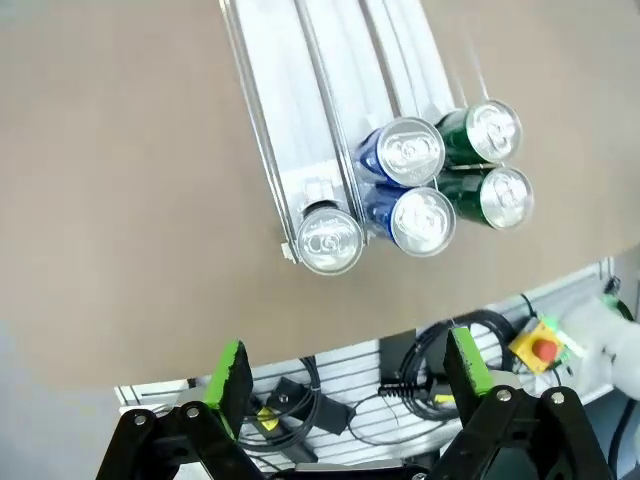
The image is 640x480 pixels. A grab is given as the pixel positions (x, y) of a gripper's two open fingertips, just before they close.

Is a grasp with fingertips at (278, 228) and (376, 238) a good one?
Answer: No

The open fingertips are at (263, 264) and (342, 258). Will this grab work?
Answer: No

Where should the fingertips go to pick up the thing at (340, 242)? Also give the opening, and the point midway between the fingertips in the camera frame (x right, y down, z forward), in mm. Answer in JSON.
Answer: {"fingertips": [[331, 284], [335, 185]], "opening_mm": 86, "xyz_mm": [12, -7, 309]}

